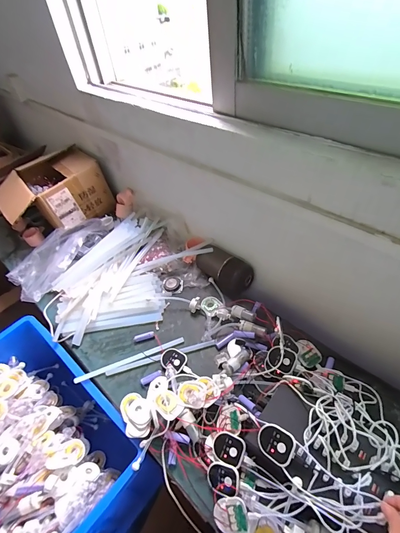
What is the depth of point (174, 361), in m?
0.671
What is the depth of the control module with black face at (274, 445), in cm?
47.3
